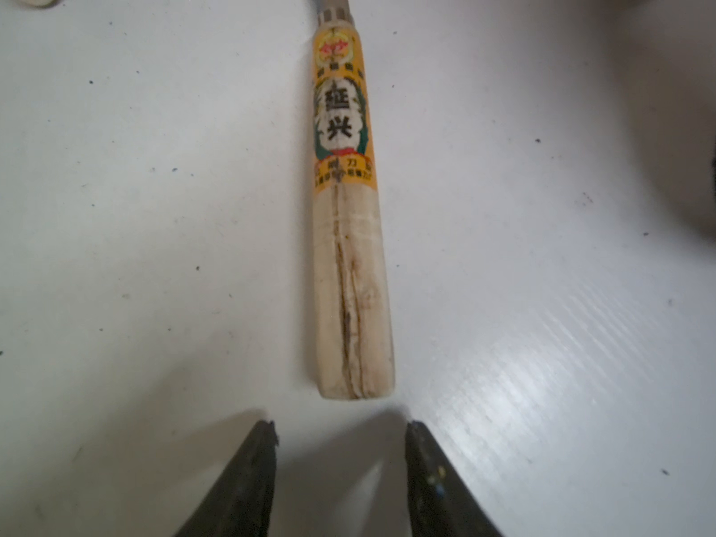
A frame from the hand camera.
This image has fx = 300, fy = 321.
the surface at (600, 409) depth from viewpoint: 104mm
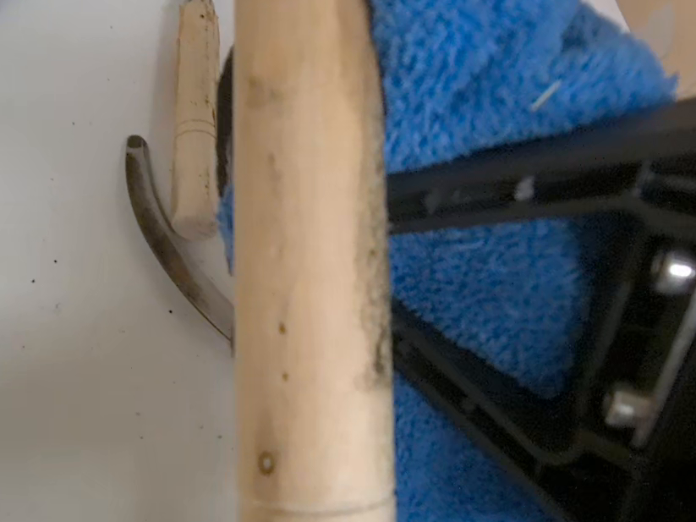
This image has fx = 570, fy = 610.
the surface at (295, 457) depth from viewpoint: 63mm
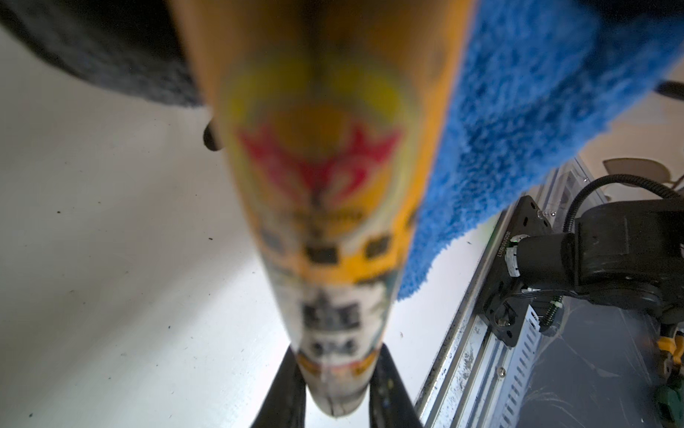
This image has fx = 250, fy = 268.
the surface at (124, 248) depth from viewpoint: 165mm
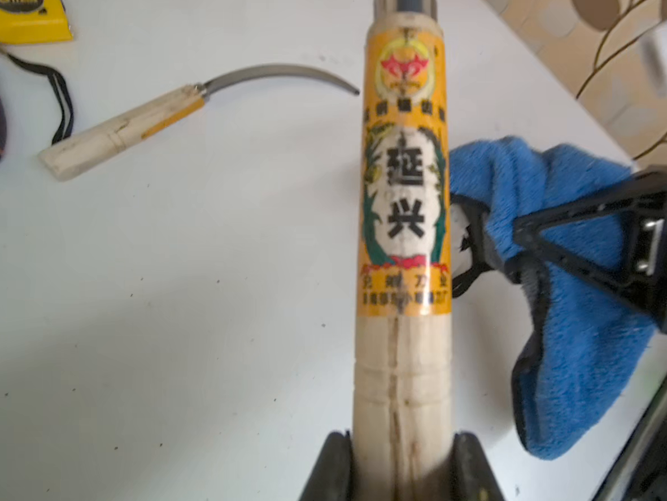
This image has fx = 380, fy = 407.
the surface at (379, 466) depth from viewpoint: 69mm
